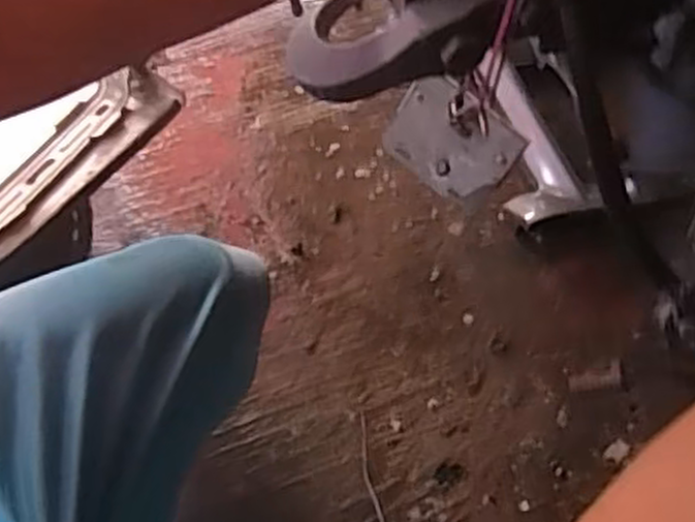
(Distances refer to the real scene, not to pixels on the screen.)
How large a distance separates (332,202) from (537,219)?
25.5 centimetres

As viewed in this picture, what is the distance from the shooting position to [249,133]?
1.11m

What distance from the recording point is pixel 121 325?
592 mm

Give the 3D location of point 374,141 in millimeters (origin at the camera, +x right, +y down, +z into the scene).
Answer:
(35, -157, 1077)

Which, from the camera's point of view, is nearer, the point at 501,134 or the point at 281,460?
the point at 501,134

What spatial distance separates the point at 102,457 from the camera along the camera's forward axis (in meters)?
0.55

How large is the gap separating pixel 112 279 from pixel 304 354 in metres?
0.33

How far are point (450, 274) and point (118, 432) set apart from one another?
498mm

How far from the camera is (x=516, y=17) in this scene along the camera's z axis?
16.72 inches

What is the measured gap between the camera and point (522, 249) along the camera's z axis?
38.96 inches

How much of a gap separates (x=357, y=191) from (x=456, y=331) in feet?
0.79

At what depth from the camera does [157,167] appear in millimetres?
1087

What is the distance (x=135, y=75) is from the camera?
0.83 m

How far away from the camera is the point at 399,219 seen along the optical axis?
1018 mm

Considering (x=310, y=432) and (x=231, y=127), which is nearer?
(x=310, y=432)

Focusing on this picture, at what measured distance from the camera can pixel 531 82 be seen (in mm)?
1146

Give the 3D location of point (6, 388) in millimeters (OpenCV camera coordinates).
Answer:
(-224, 84, 550)

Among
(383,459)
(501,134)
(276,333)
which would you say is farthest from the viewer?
(276,333)

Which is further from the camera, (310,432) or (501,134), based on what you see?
(310,432)

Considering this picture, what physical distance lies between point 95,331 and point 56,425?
0.07m

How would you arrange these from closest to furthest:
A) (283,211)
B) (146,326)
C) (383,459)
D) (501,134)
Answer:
(146,326) → (501,134) → (383,459) → (283,211)

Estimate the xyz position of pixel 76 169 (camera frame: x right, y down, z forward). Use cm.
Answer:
(-24.7, -8.4, 76.2)

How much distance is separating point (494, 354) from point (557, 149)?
352 mm
